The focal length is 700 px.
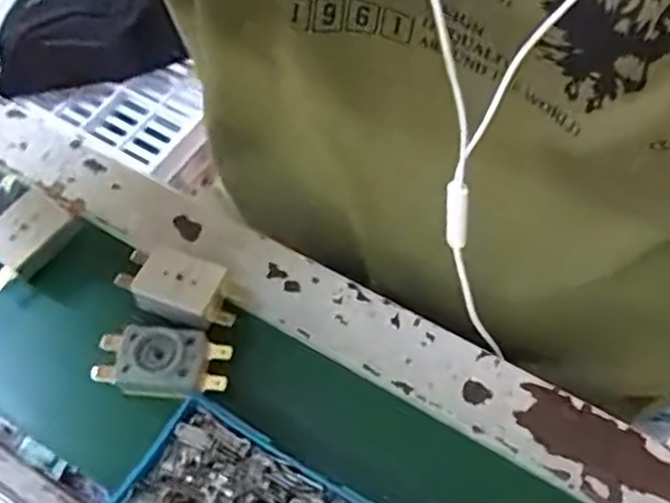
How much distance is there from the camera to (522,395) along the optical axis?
1.038ft

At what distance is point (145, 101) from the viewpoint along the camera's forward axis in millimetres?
694

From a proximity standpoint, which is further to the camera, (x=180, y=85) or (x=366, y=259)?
(x=180, y=85)

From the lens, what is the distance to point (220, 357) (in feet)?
1.069

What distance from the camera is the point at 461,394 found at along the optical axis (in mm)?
317

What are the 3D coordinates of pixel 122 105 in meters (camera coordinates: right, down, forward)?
(-0.209, -0.143, 0.690)

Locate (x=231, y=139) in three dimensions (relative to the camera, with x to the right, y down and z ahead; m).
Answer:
(-0.057, -0.061, 0.382)

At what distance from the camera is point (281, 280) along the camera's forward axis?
348 millimetres

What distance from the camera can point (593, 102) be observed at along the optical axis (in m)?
0.246

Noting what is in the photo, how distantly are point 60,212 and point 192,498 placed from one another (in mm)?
158

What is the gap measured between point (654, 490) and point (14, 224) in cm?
31.6

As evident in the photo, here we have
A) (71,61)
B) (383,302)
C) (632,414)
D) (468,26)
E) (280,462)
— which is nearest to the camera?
(468,26)

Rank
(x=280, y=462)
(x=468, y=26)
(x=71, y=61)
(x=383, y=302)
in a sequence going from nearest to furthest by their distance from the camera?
(x=468, y=26), (x=280, y=462), (x=383, y=302), (x=71, y=61)

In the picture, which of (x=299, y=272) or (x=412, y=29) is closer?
(x=412, y=29)

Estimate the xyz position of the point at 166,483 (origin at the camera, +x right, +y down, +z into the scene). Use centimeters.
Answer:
(-6.8, 9.3, 28.1)

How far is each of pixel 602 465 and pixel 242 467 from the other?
153mm

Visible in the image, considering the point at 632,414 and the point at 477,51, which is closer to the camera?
the point at 477,51

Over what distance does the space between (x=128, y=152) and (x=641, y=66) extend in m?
0.533

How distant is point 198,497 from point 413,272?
0.482 feet

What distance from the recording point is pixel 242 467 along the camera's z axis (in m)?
0.287

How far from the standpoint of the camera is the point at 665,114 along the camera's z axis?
0.230 m

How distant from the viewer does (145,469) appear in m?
0.282

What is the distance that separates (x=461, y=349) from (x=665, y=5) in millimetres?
175
